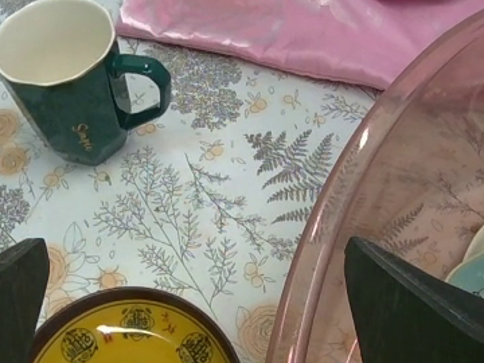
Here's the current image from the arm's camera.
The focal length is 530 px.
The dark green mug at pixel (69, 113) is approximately 8.0 cm in width.
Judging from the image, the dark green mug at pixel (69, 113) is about 11.4 cm long.
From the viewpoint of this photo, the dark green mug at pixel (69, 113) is 35.6 cm away.
